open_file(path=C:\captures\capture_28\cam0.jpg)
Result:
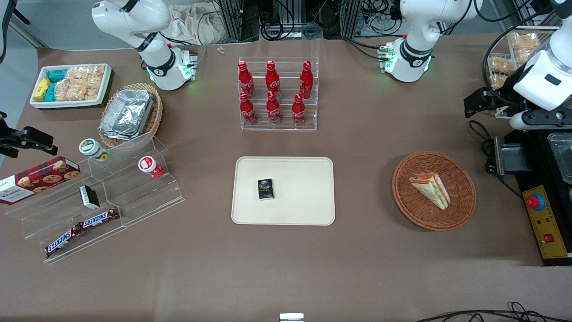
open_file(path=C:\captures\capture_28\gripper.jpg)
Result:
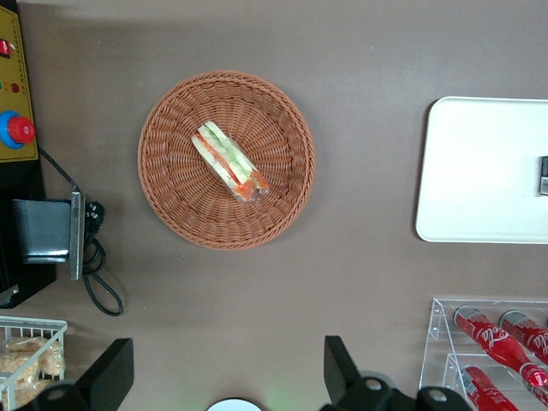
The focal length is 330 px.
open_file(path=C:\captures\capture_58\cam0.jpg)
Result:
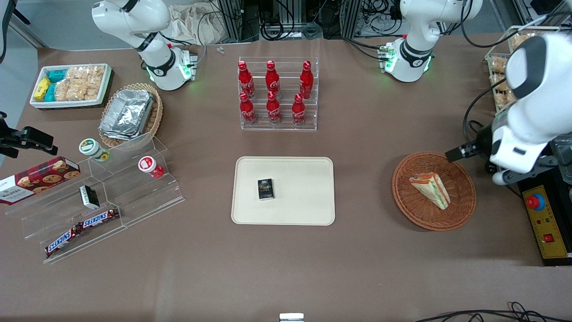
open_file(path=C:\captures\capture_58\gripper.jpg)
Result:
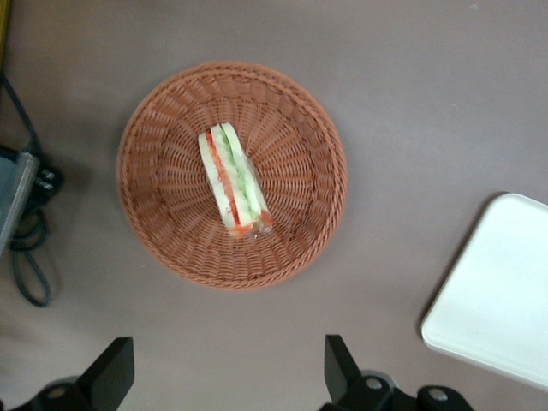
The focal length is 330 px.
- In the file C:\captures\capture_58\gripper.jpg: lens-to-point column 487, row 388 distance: 0.551 metres
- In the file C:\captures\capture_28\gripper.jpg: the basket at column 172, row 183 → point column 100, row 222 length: 0.154 metres
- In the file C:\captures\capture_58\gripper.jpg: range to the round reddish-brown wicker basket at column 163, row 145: 0.452 metres
